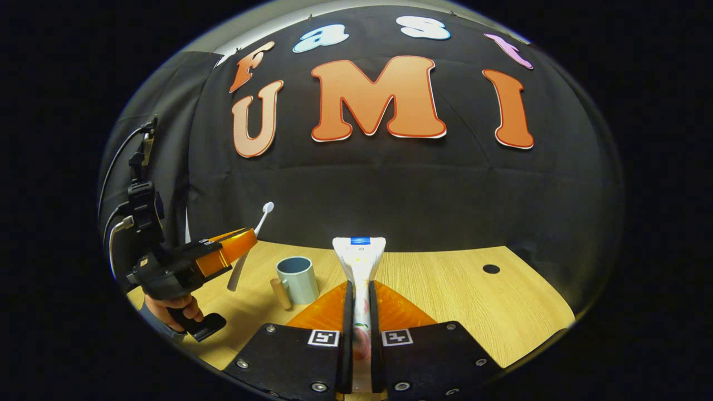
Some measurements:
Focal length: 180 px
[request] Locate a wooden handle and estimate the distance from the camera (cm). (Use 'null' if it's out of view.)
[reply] (280,294), 27 centimetres
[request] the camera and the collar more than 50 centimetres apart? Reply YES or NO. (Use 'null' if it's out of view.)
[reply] null
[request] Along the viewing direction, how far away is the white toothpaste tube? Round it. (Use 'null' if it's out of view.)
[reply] 15 centimetres
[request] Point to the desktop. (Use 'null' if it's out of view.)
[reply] (473,312)
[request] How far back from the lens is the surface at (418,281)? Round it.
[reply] 39 centimetres
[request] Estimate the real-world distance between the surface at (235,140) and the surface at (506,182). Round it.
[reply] 99 centimetres
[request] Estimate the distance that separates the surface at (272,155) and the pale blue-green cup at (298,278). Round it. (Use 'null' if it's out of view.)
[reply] 46 centimetres
